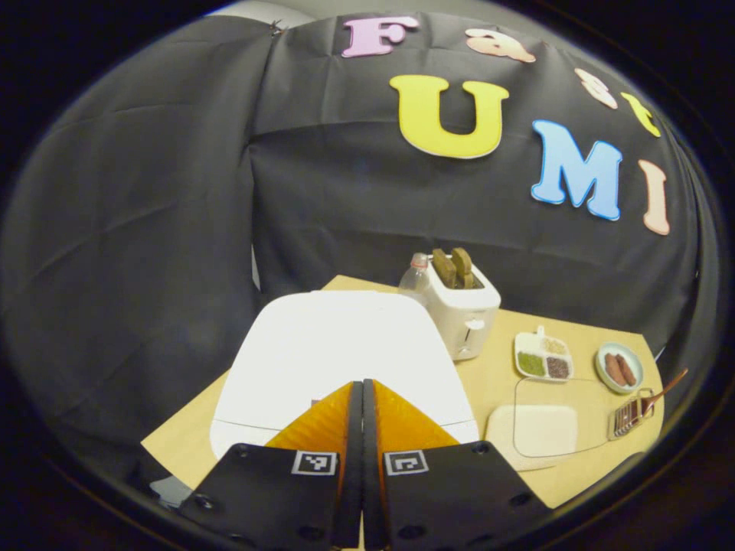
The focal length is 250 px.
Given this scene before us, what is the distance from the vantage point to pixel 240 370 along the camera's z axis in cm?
20.0

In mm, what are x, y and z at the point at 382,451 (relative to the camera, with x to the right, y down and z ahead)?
(7, 81, 75)

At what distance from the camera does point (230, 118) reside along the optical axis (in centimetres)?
60.2

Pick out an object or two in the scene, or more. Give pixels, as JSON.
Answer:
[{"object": "rice cooker", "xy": [338, 348]}]

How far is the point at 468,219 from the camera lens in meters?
0.684

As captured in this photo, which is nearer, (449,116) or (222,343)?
(449,116)

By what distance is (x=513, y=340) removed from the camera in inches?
21.54

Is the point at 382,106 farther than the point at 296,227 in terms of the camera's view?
No

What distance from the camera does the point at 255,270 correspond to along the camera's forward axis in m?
1.004

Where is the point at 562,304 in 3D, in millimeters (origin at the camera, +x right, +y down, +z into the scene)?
(733, 119, 696)

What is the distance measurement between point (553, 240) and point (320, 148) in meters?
0.842

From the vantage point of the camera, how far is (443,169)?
63.7 cm

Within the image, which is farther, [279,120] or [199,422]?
[279,120]

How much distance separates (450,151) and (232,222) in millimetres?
786

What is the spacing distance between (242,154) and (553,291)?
1277mm

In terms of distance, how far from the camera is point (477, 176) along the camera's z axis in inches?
24.27

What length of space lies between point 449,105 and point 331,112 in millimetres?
378

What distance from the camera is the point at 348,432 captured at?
3.52 inches
